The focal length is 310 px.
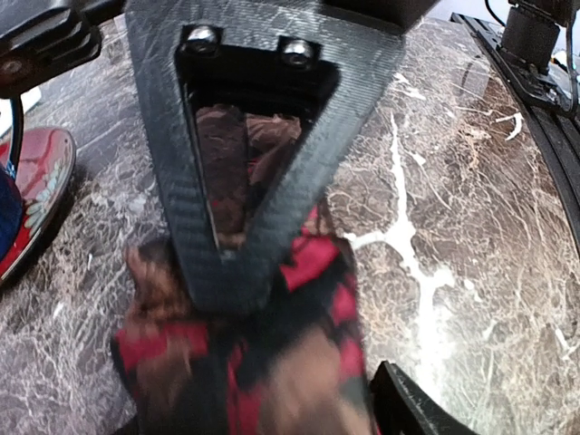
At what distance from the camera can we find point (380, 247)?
13.0 cm

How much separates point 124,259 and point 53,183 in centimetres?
8.2

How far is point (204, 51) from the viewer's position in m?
0.061

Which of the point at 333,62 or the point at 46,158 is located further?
the point at 46,158

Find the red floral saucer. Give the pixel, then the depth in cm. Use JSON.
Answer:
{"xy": [36, 181], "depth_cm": 16.3}

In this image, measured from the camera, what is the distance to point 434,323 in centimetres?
10.7

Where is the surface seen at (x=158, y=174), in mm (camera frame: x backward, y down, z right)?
(-65, -10, -27)

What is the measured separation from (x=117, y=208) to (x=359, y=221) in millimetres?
125

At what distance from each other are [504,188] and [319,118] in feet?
0.480

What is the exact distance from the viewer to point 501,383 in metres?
0.088

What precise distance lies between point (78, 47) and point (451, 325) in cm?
16.7

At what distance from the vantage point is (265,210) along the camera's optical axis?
0.069 m

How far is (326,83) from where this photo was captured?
0.226ft

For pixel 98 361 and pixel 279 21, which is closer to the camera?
pixel 279 21

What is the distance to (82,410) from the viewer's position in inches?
3.51

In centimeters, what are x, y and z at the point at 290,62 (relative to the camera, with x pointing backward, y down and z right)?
(-6.2, -3.4, 0.2)

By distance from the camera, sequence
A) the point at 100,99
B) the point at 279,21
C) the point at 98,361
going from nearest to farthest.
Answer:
1. the point at 279,21
2. the point at 98,361
3. the point at 100,99

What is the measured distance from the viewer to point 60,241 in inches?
5.54
